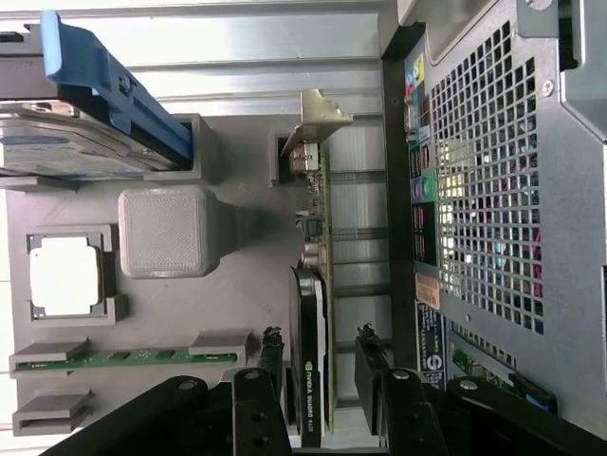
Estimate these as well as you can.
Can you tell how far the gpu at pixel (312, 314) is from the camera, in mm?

180 mm

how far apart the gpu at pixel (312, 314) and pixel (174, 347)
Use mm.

124 mm

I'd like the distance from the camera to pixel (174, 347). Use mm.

254 mm

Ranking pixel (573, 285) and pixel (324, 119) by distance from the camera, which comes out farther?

pixel (324, 119)

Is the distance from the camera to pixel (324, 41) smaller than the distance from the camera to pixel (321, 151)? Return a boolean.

false

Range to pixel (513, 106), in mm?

132 mm

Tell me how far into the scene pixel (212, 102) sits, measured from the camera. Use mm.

257 mm

